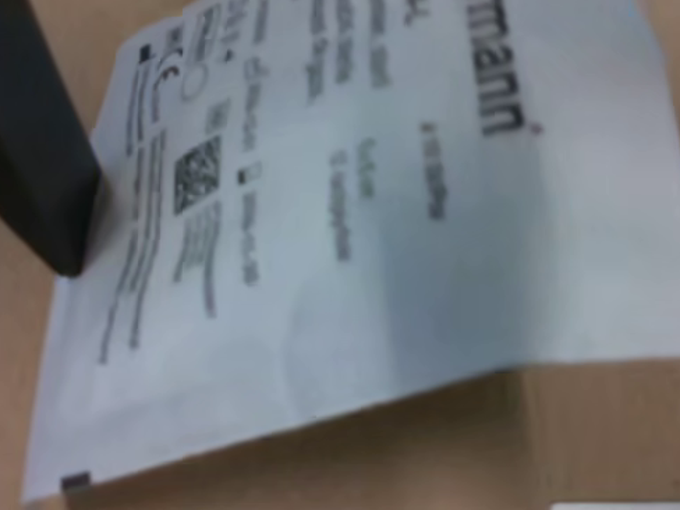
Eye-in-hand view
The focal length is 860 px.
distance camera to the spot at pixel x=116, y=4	16 cm
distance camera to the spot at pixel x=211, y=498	11 cm
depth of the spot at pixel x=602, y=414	12 cm
